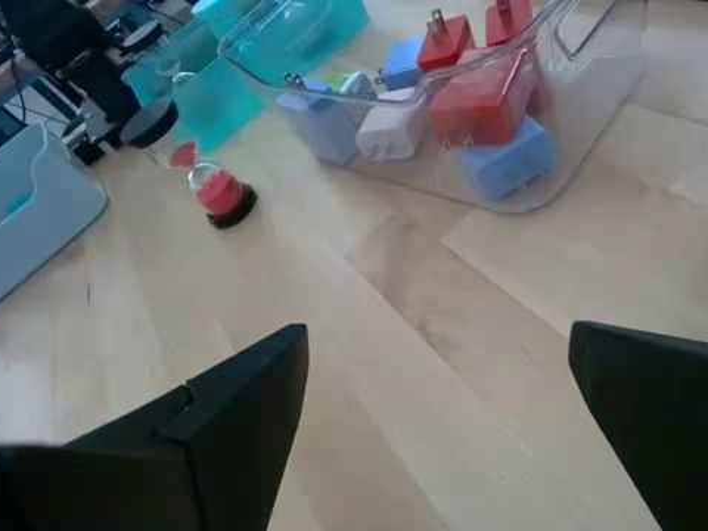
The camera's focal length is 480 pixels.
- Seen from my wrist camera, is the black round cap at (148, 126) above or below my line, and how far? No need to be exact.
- 3 cm up
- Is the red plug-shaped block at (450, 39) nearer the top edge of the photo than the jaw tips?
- yes
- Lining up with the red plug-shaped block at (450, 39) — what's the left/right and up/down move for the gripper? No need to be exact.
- 2 cm to the right / 8 cm up
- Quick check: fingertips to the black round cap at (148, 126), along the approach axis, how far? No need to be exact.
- 25 cm
